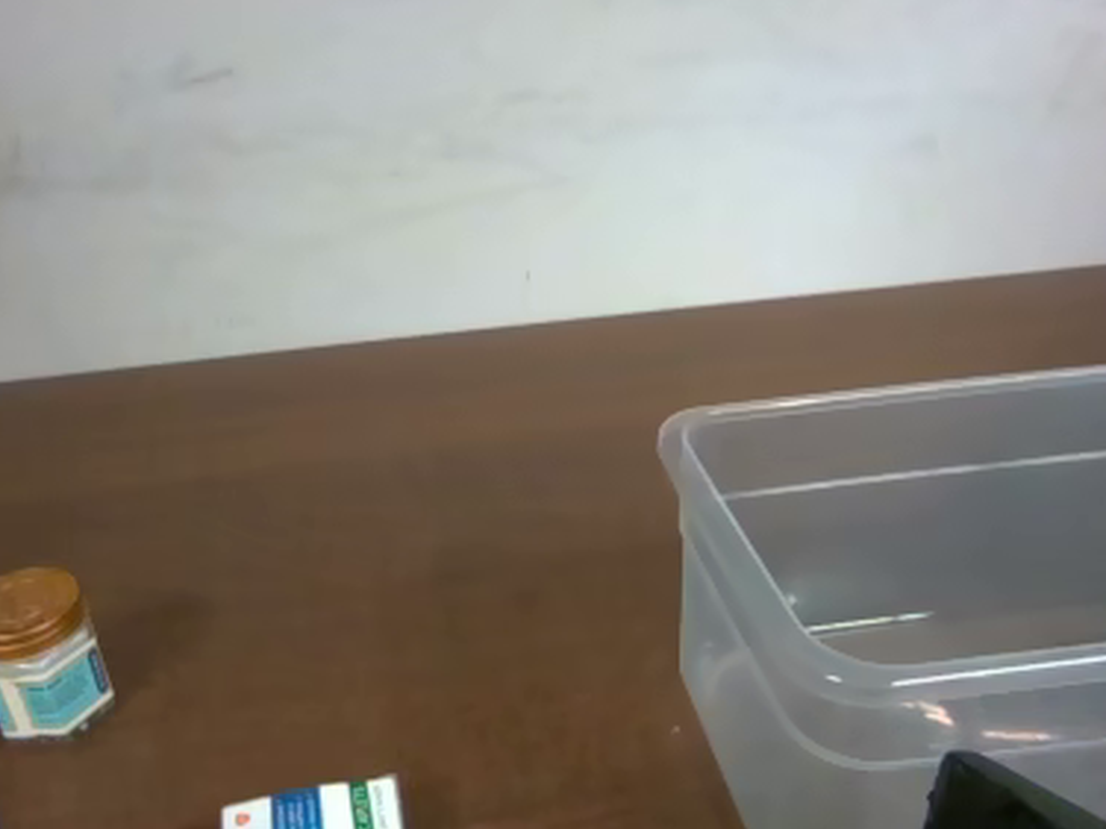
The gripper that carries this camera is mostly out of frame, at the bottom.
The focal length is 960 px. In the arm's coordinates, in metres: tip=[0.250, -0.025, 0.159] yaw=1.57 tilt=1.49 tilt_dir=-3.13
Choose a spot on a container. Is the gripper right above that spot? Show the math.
Container: pixel (792, 795)
Going straight down, the gripper lands: below the picture
Error right in the picture: about 0.077 m
Error up in the picture: about 0.105 m
Picture right, in the arm's axes = (cos(yaw), sin(yaw)) = (cos(1.57), sin(1.57)) = (0.001, 1.000)
Picture up, in the arm's axes = (-sin(yaw), cos(yaw)) = (-1.000, 0.001)
Move = error right * picture right + error up * picture up = 0.077 * (0.001, 1.000) + 0.105 * (-1.000, 0.001) = (-0.105, 0.077) m
Goal = tip + move = (0.250, -0.025) + (-0.105, 0.077) = (0.145, 0.052) m
Length of the move = sqrt((-0.105)^2 + 0.077^2) = 0.130 m
Lined up (within 0.02 m)? 0.130 >= 0.02, so no
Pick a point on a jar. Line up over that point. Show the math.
Jar: pixel (33, 651)
Going straight down, the gripper lands: below the picture
Error right in the picture: about -0.153 m
Error up in the picture: about 0.177 m
Picture right, in the arm's axes = (cos(yaw), sin(yaw)) = (cos(1.57), sin(1.57)) = (0.001, 1.000)
Picture up, in the arm's axes = (-sin(yaw), cos(yaw)) = (-1.000, 0.001)
Move = error right * picture right + error up * picture up = -0.153 * (0.001, 1.000) + 0.177 * (-1.000, 0.001) = (-0.177, -0.153) m
Goal = tip + move = (0.250, -0.025) + (-0.177, -0.153) = (0.073, -0.178) m
Length of the move = sqrt((-0.177)^2 + (-0.153)^2) = 0.234 m
Lined up to begin with (within 0.02 m)? 0.234 >= 0.02, so no
